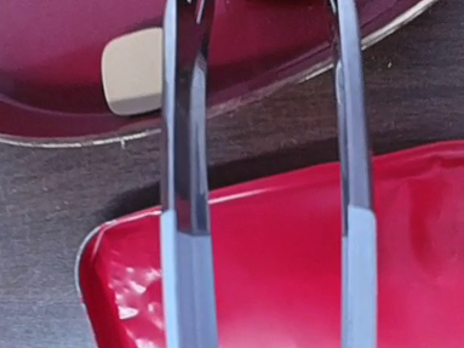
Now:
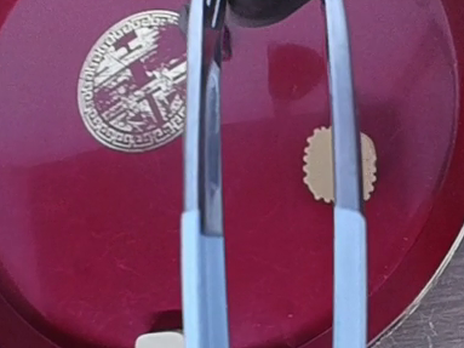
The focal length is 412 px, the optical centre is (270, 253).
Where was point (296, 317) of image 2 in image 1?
[318, 9]
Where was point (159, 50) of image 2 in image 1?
out of view
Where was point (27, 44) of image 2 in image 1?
out of view
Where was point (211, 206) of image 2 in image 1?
moved
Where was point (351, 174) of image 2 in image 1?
moved
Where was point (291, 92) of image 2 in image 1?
out of view
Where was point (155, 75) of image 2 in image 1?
out of view
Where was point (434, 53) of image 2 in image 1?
out of view
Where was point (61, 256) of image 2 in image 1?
out of view
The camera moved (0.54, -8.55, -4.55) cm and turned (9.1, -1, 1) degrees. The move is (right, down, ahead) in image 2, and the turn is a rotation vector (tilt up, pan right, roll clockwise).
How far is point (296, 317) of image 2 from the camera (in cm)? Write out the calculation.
In image 1: (318, 9)
Lens distortion: too large to triangulate
Depth ≈ 17.1 cm
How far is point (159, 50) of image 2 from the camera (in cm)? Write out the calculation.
In image 1: out of view, so can't triangulate
Depth ≈ 16.9 cm
